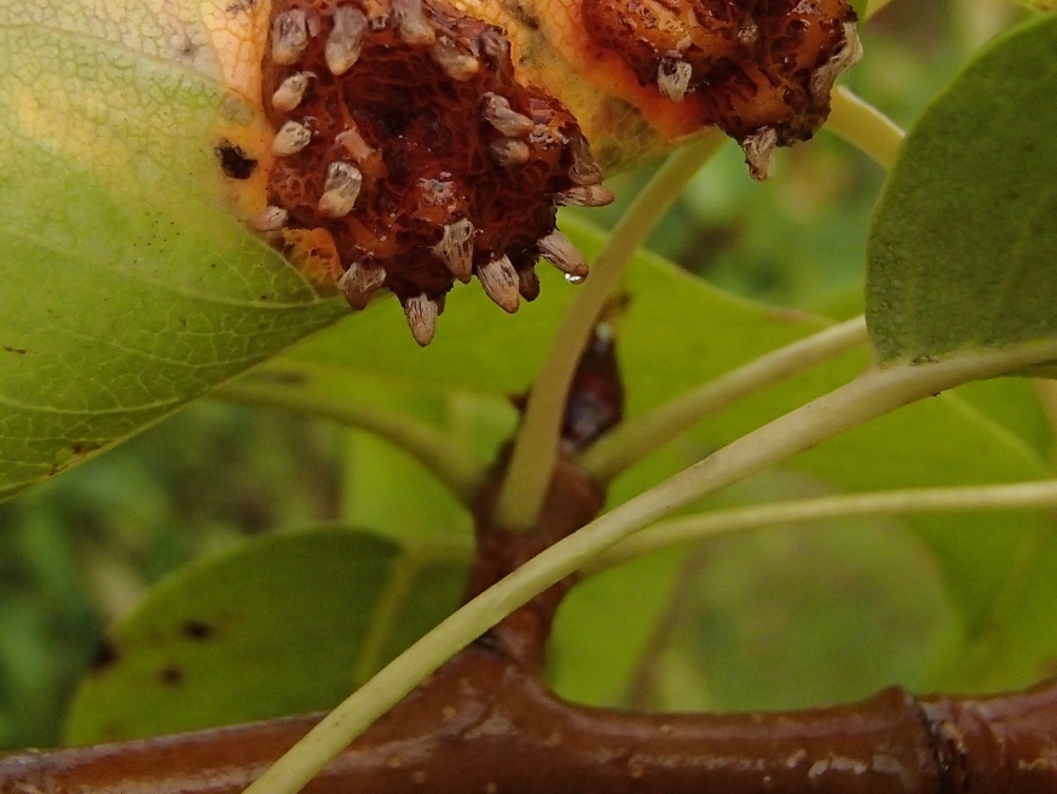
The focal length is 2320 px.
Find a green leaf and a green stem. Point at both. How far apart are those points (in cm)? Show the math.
Green leaf: pixel (266, 632), depth ~ 13.2 cm
Green stem: pixel (891, 505), depth ~ 11.7 cm
Gap in the image plane ~ 3.4 cm
Depth gap = 13.2 - 11.7 = 1.5 cm
Straight-line distance = sqrt(gap in the image plane**2 + depth gap**2) = sqrt(3.4**2 + 1.5**2) = 3.7 cm
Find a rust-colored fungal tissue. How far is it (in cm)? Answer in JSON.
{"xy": [410, 141], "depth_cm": 8.7}
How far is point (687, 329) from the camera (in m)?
0.12
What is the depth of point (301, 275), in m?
0.09
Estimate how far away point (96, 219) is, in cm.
8.4
